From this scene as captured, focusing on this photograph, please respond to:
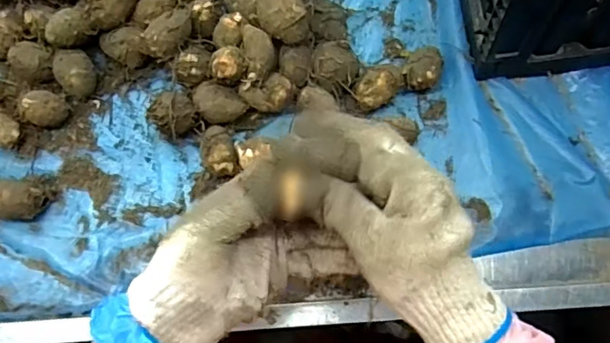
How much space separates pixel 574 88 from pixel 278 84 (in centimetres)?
29.6

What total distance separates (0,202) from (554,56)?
532 mm

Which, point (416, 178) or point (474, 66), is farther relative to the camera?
point (474, 66)

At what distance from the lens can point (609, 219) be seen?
459 millimetres

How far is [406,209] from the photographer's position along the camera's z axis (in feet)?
0.972

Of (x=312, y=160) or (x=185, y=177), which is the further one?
(x=185, y=177)

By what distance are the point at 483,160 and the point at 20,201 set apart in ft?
1.399

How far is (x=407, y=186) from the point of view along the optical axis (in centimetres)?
29.3

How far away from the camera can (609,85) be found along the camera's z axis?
20.22 inches

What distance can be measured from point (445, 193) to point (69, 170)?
1.214ft

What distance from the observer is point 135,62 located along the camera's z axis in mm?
514

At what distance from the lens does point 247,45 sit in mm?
478

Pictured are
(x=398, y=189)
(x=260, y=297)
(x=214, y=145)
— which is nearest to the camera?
(x=398, y=189)

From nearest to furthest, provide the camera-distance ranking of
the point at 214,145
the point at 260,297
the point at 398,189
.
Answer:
the point at 398,189
the point at 260,297
the point at 214,145

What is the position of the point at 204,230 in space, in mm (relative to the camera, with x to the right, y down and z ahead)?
(-59, 34, 305)

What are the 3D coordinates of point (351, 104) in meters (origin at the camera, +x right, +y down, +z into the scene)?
(0.046, -0.066, 0.511)

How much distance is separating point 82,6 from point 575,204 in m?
0.506

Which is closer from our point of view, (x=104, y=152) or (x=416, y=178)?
(x=416, y=178)

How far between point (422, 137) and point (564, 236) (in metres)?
0.155

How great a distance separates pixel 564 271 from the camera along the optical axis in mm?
483

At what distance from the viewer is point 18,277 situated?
474 mm

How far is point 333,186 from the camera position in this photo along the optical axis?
302 mm

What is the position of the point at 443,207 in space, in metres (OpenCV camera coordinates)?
(0.078, 0.020, 0.294)
